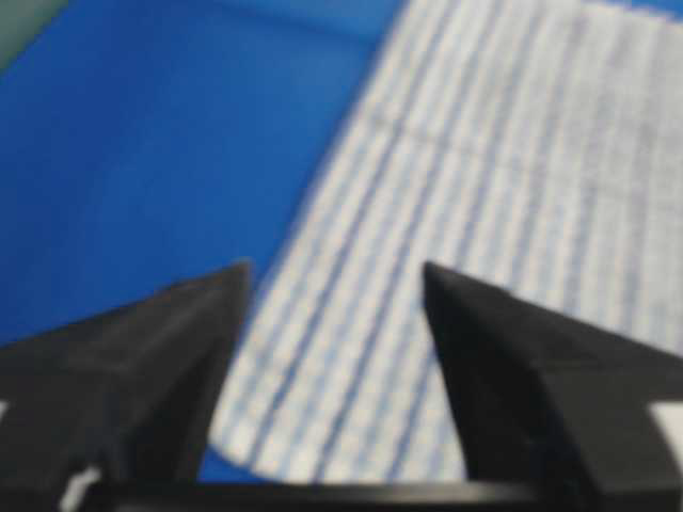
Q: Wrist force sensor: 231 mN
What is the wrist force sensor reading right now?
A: The wrist force sensor reads 231 mN.
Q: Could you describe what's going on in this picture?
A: A light cloth with blue stripes lies spread out on a bright blue surface. Two dark gripper fingers reach in from the bottom corners, and nothing is clearly held between them. The view is rather blurry, with a bit of green in the upper left corner.
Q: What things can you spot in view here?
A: Striped cloth, blue surface, dark gripper fingers
Q: Kindly provide the distance between point (287, 305) and the towel at (479, 159). Give it in metres. Leave out the unit.
A: 0.137
